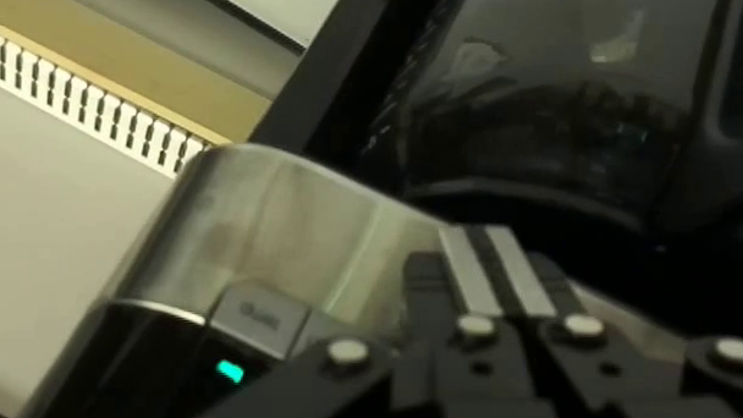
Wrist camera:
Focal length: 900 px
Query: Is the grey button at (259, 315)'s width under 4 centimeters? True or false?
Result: True
